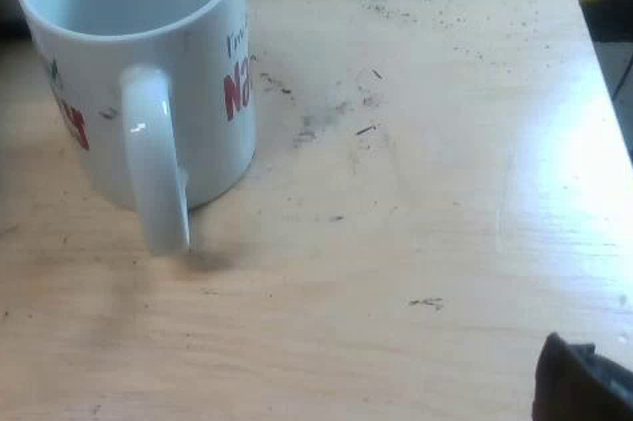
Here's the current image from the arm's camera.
Please, the length of the handle at pixel [157, 179]? Tell me briefly.
67mm, roughly.
How far does the camera sit from the handle at pixel [157, 179]? Tell me briefly.
272mm or so.
Looking at the handle at pixel [157, 179], how wide is it? Tell me briefly.
My estimate is 16mm.
